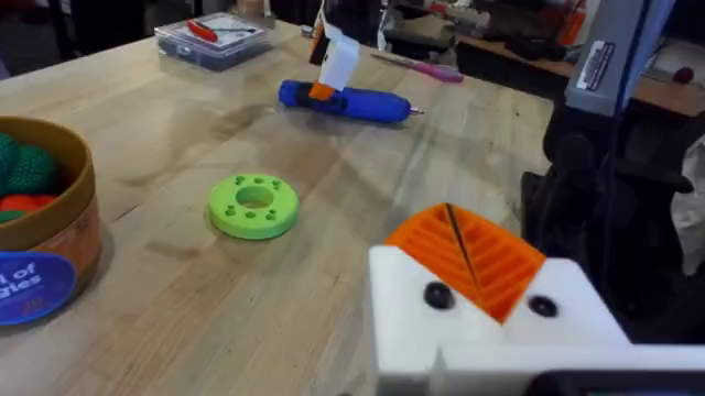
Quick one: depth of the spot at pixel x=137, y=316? Roughly 11.8 in.
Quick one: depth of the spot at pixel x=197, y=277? Roughly 13.3 in.
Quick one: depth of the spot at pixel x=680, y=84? Roughly 72.4 in.
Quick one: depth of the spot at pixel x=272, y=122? Roughly 22.7 in.
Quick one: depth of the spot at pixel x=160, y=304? Roughly 12.3 in.
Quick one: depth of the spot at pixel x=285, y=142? Roughly 21.3 in.
